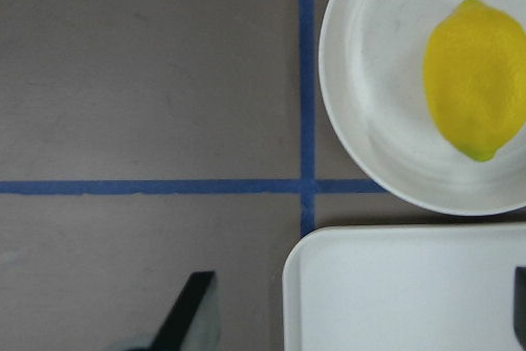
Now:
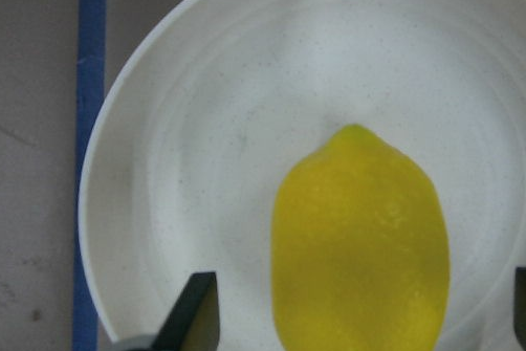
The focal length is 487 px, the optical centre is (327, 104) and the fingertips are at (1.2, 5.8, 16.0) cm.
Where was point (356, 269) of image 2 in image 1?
[482, 66]
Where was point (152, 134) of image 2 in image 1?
[347, 22]
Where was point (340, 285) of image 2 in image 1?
[474, 75]
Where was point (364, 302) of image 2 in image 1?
[488, 82]
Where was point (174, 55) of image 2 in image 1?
out of view
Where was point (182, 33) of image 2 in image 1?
out of view
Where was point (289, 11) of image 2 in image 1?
out of view
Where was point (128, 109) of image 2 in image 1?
[339, 5]
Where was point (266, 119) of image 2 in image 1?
[410, 9]
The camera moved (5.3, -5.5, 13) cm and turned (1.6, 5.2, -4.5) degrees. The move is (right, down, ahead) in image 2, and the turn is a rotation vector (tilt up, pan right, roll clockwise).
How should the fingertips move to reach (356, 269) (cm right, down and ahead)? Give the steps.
Same point in image 1: (482, 66)
Lens distortion: small
Corrected for the turn = (482, 66) rotated by (-1.6, -5.2, 4.5) degrees = (436, 91)
Parallax in y = 91 - 269 = -178 px
Pixels from centre = 91 - 104 = -13 px
Depth = (focal length * move down - pixels from centre * move ahead) / parallax = (487 * (-5.5) - (-13) * 13) / (-178) = (-2678.5 - (-169)) / (-178) = -2509.5 / (-178) = 14.1 cm
Right of the camera = (x - centre x) * depth / focal length = (356 - 327) * 14.1 / 487 = 0.8 cm
Down from the camera = (y - centre y) * depth / focal length = (269 - 104) * 14.1 / 487 = 4.8 cm
From the fingertips = (right, down, depth) - fingertips = (0.8, 4.8, 14.1) - (1.2, 5.8, 16.0) = (-0.4, -1.0, -1.9) cm
Between the fingers? maybe
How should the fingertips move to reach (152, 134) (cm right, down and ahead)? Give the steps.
Same point in image 1: (347, 22)
Lens distortion: small
Corrected for the turn = (347, 22) rotated by (-1.6, -5.2, 4.5) degrees = (309, 36)
Parallax in x = 309 - 152 = 157 px
Pixels from centre = 309 - 327 = -18 px
Depth = (focal length * move right - pixels from centre * move ahead) / parallax = (487 * 5.3 - (-18) * 13) / 157 = (2581.1 - (-234)) / 157 = 2815.1 / 157 = 17.9 cm
Right of the camera = (x - centre x) * depth / focal length = (152 - 327) * 17.9 / 487 = -6.4 cm
Down from the camera = (y - centre y) * depth / focal length = (134 - 104) * 17.9 / 487 = 1.1 cm
From the fingertips = (right, down, depth) - fingertips = (-6.4, 1.1, 17.9) - (1.2, 5.8, 16.0) = (-7.6, -4.7, 1.9) cm
Between the fingers? no
